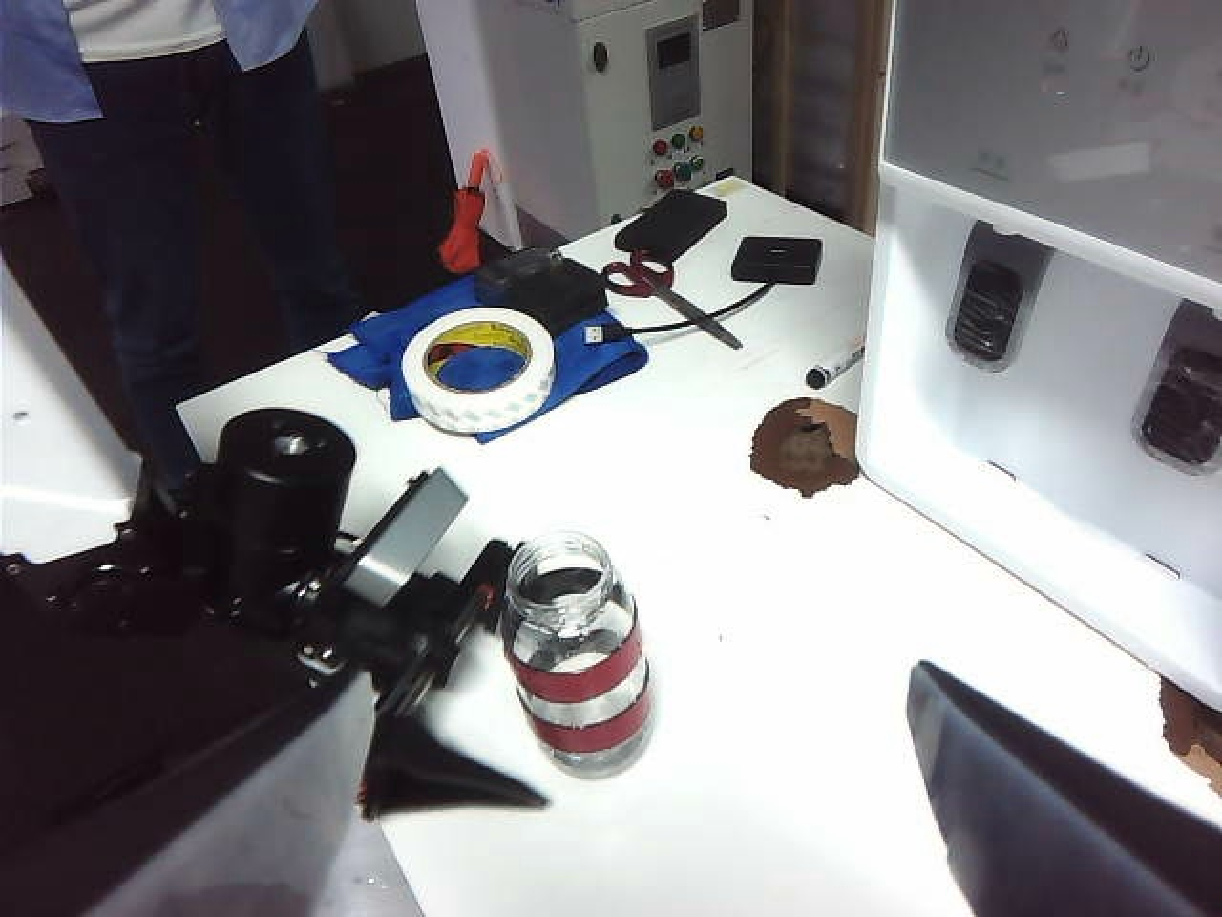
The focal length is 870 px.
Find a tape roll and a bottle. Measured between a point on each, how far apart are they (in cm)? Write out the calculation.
Tape roll: pixel (451, 409), depth ≈ 64.8 cm
Bottle: pixel (569, 631), depth ≈ 37.5 cm
Difference across the image ≈ 15.2 cm
Depth difference = 64.8 - 37.5 = 27.3 cm
Distance = sqrt(difference across the image^2 + depth difference^2) = sqrt(15.2^2 + 27.3^2) = 31.2 cm
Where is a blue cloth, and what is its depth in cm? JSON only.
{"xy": [587, 367], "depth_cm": 69.0}
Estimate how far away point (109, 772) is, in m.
1.322
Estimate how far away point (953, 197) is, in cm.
40.8
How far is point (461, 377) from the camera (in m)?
0.677
